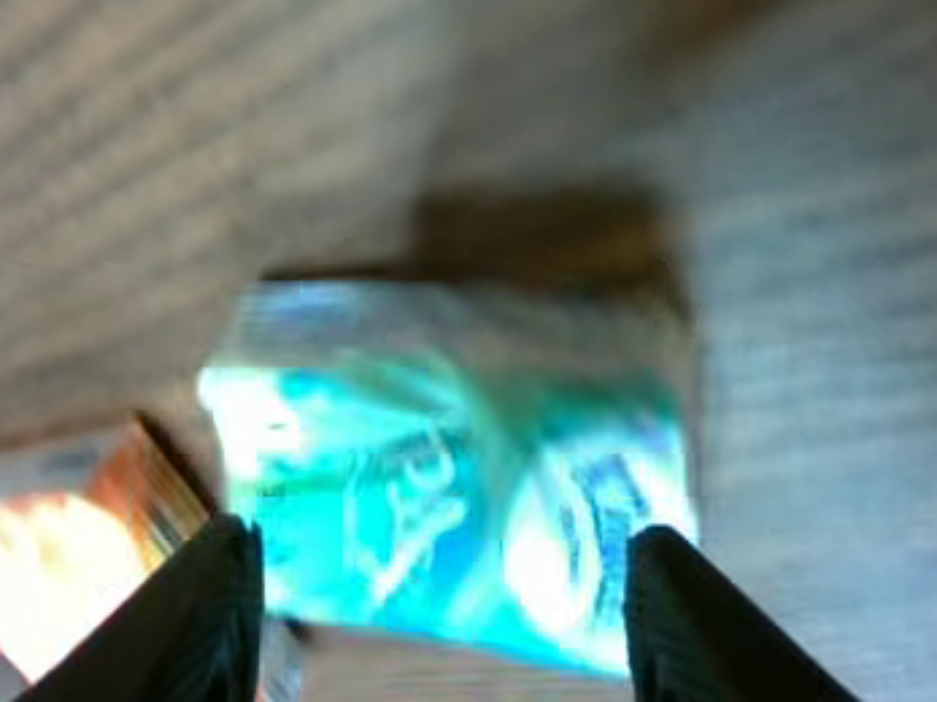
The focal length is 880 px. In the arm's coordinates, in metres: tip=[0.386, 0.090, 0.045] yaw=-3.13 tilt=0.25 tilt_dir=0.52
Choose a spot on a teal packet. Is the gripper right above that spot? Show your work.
Teal packet: pixel (452, 419)
Where the gripper would land: (524, 345)
Offset right in the image ~ -0.009 m
Offset up in the image ~ -0.010 m
Image right, in the arm's axes = (cos(yaw), sin(yaw)) = (cos(-3.13), sin(-3.13)) = (-1.000, -0.012)
Image up, in the arm's axes = (-sin(yaw), cos(yaw)) = (0.012, -1.000)
Move = offset right * image right + offset up * image up = -0.009 * (-1.000, -0.012) + (-0.010) * (0.012, -1.000) = (0.009, 0.010) m
Target = tip + move = (0.386, 0.090) + (0.009, 0.010) = (0.395, 0.100) m
Distance to move = sqrt(0.009**2 + 0.010**2) = 0.013 m
Lined up (within 0.02 m)? 0.013 < 0.02, so yes
